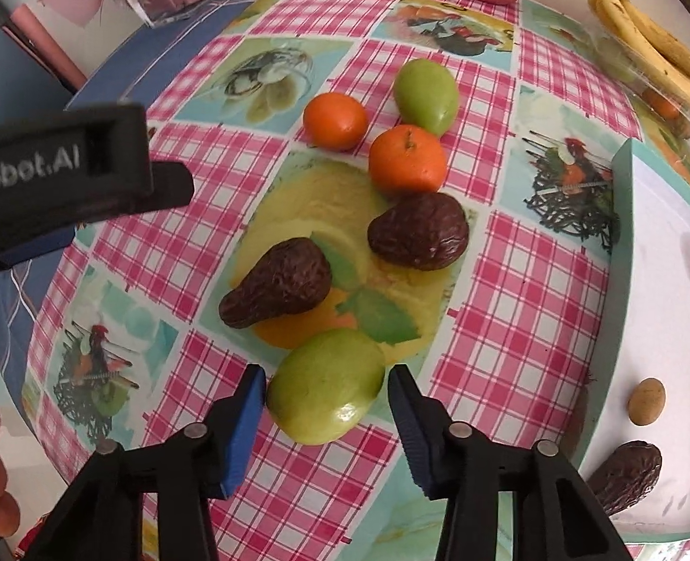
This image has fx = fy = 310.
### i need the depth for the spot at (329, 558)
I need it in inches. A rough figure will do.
4 in

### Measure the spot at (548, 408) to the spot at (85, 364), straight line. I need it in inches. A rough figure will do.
11 in

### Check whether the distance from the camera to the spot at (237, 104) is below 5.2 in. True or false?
False

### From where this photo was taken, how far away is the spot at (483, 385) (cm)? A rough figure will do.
13 cm

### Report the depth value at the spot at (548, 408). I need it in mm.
120 mm

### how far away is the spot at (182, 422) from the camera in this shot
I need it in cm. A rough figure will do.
14 cm

